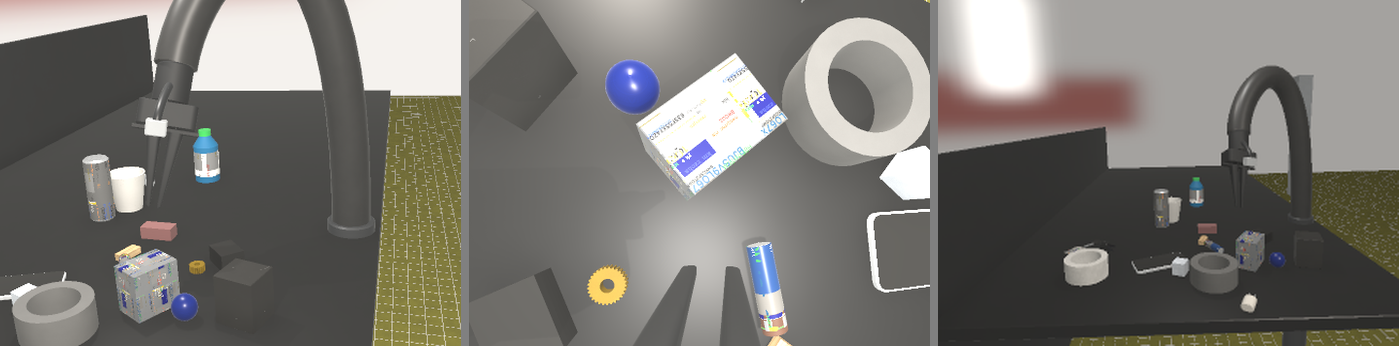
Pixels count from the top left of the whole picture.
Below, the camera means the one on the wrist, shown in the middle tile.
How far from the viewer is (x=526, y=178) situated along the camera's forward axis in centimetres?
24.4

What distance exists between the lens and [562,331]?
21.1 centimetres

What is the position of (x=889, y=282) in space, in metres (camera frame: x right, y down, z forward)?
(0.169, 0.097, 0.251)

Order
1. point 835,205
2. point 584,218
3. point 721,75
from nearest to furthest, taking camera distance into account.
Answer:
point 721,75 < point 584,218 < point 835,205

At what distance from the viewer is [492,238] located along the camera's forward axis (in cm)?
23.6

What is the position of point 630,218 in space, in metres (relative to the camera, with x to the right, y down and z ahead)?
(-0.053, 0.036, 0.247)

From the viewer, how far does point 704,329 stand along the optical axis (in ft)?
0.787

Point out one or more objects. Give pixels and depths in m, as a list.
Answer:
- ball [633,87]: 0.222 m
- box [710,125]: 0.184 m
- gear [602,291]: 0.228 m
- battery [767,289]: 0.228 m

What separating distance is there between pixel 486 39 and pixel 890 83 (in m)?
0.293

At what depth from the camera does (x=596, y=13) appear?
26.7 cm

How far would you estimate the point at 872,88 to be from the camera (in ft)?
0.917

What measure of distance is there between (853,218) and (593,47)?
0.268 m

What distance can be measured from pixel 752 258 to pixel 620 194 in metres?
0.117

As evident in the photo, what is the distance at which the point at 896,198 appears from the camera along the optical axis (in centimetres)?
27.1

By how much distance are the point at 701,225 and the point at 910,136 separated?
18.3 centimetres

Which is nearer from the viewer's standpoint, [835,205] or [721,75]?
[721,75]

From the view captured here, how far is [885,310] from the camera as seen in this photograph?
0.839 ft
